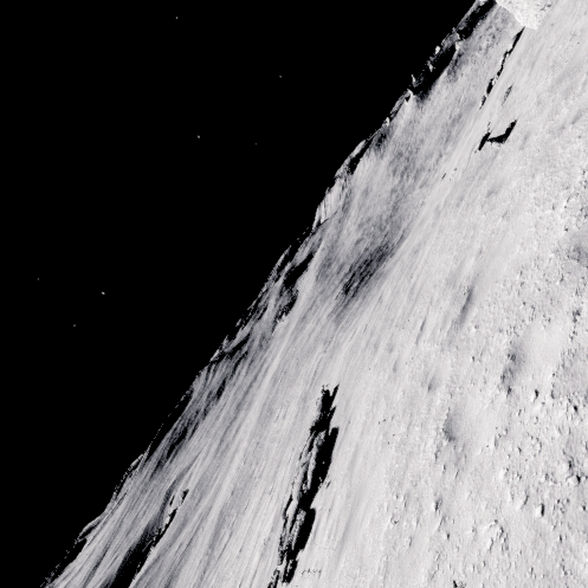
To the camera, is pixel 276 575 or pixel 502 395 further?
pixel 276 575

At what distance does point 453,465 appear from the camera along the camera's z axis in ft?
12.5

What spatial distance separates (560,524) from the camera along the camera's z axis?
2.25 meters

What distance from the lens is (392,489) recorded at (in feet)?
16.6

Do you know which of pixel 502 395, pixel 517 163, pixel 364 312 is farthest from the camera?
pixel 364 312

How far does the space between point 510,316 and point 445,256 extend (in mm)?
5389

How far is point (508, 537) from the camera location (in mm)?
2594

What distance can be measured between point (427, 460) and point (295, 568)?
6960 millimetres

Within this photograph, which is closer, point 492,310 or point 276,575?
point 492,310

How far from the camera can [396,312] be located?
1204 centimetres

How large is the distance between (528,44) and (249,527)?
31364 millimetres

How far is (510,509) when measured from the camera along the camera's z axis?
271 cm

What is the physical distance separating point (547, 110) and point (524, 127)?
1092mm

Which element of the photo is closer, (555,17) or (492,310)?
(492,310)

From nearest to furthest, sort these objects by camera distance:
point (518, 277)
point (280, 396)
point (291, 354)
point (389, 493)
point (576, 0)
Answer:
point (518, 277) → point (389, 493) → point (576, 0) → point (280, 396) → point (291, 354)

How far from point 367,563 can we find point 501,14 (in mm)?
83651

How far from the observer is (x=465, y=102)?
190 ft

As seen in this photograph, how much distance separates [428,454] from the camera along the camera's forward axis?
4.52m

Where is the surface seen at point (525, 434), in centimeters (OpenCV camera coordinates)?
(176, 108, 298)

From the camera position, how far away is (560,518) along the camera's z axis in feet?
7.45

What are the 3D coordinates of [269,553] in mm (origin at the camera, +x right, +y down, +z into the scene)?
(-1292, 13296, 19145)

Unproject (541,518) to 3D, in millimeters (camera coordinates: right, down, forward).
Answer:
(1523, 1393, 2408)

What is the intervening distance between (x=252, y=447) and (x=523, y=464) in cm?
4215
